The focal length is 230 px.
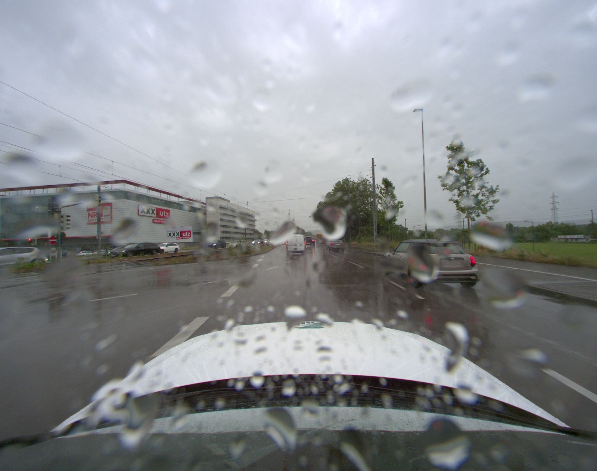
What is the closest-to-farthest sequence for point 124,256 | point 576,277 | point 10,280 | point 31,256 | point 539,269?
point 576,277
point 539,269
point 10,280
point 31,256
point 124,256

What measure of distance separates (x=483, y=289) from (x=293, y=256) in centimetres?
1358

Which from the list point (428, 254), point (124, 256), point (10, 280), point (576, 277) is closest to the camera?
point (428, 254)

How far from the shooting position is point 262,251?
898 inches

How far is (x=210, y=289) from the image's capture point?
15.8m

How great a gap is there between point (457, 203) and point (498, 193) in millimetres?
2425

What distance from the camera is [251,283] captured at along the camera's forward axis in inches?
313

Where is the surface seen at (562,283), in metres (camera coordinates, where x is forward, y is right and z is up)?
(6.18, 7.27, -1.31)

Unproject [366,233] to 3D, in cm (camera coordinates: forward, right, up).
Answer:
(3788, 1130, 38)

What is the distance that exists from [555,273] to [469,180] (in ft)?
29.7

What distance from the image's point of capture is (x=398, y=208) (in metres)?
28.6

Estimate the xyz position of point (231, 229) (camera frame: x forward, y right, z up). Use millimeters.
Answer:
(16458, -4760, 438)

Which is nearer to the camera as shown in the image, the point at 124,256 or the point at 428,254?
the point at 428,254

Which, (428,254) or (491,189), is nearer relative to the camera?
(428,254)

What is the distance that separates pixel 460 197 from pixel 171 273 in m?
20.6

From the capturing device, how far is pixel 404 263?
297 inches

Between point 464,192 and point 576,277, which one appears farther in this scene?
point 464,192

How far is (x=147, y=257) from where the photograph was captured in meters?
22.7

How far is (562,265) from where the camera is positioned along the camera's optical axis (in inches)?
347

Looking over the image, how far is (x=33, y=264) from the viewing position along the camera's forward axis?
46.1ft

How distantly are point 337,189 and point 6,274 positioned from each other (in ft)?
147

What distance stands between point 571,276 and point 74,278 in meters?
21.1

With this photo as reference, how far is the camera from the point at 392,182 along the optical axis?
93.0 ft
